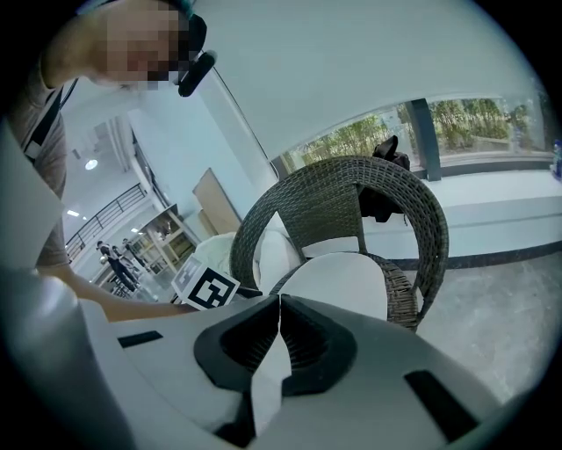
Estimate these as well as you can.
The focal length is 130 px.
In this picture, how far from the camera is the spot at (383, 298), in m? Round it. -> 0.25 metres.
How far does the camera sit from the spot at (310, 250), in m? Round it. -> Roughly 0.52 metres.
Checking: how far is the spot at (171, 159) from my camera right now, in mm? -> It's 1174 millimetres away.
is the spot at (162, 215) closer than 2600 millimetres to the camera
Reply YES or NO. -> YES
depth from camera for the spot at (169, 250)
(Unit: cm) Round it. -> I'd say 197 centimetres.
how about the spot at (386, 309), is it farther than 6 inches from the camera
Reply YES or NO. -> YES
